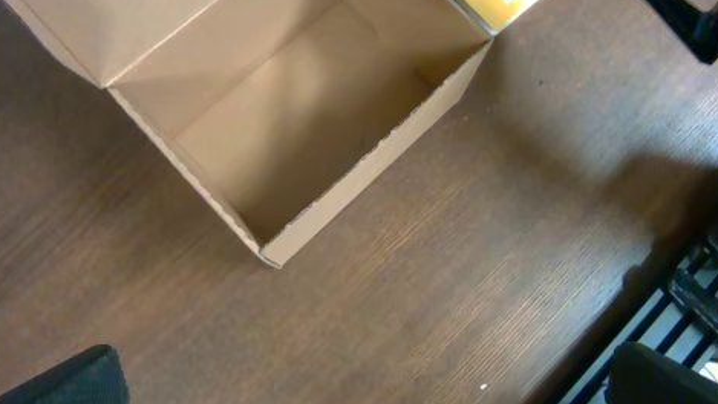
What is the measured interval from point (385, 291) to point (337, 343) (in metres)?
0.051

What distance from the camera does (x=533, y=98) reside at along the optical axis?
1.319 feet

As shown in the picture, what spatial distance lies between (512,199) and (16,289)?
37.1cm

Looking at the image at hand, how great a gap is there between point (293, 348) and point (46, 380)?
29.2 cm

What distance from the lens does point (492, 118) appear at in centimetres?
39.7

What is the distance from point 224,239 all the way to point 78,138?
13.7cm

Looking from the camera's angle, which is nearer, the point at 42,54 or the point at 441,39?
the point at 441,39

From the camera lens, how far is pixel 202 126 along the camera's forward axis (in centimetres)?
38.8

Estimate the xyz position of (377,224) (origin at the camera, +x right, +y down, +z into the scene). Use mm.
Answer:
(14, 17, 378)

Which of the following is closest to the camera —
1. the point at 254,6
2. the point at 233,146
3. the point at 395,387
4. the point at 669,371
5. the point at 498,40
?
the point at 669,371

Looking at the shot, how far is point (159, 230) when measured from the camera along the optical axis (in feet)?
1.219

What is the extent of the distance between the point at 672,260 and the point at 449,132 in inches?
7.94

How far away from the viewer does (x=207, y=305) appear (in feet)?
1.190

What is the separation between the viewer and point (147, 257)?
1.205 ft

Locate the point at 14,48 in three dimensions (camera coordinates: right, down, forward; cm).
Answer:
(-27.1, -12.1, 39.4)

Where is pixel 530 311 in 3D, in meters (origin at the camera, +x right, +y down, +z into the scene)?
(0.129, 0.082, 0.370)

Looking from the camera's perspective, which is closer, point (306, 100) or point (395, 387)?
point (395, 387)

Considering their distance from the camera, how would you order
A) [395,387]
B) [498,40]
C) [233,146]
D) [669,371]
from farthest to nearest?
[498,40], [233,146], [395,387], [669,371]

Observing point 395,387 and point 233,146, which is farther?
point 233,146

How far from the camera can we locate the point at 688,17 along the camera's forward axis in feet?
0.801

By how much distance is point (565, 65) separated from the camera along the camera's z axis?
409mm

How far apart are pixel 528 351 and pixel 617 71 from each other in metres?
0.244

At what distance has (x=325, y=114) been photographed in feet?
1.290
